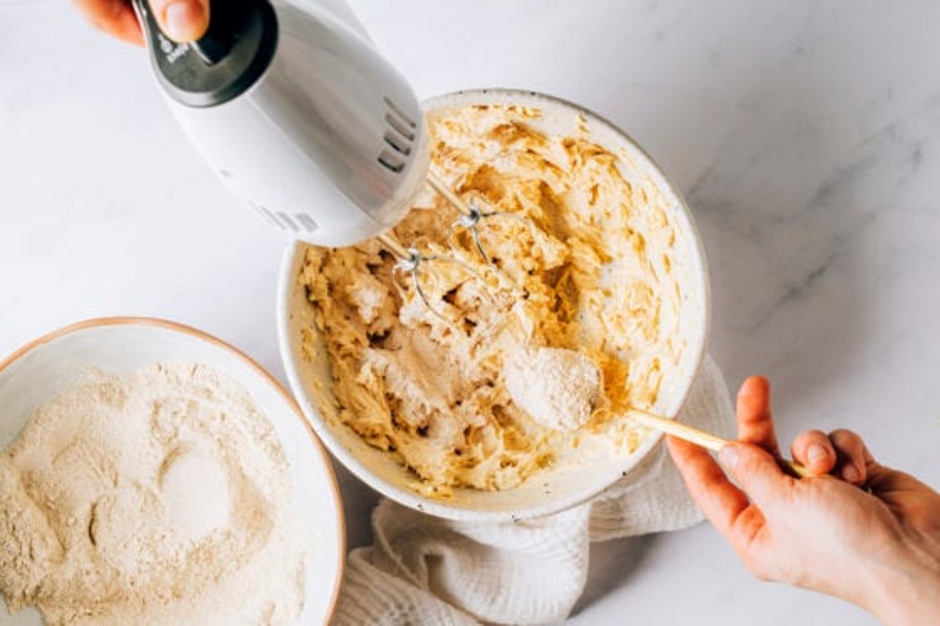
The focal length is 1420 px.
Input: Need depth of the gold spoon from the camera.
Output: 27.5 inches
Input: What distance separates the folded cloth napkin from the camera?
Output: 32.5 inches
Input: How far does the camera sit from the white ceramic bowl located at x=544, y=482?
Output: 31.2 inches
